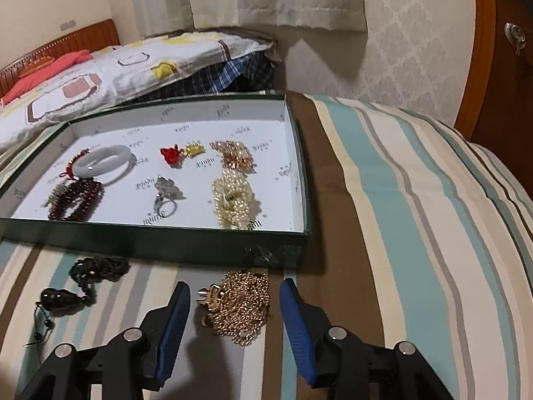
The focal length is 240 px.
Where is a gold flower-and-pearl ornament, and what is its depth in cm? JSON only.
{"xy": [232, 193], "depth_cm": 16.7}
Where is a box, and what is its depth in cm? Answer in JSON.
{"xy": [124, 227], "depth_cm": 13.0}
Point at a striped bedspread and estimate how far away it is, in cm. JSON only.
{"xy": [429, 248], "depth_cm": 14.2}
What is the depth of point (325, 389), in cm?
9.5
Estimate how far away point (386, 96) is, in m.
0.58
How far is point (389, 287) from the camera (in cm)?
12.6
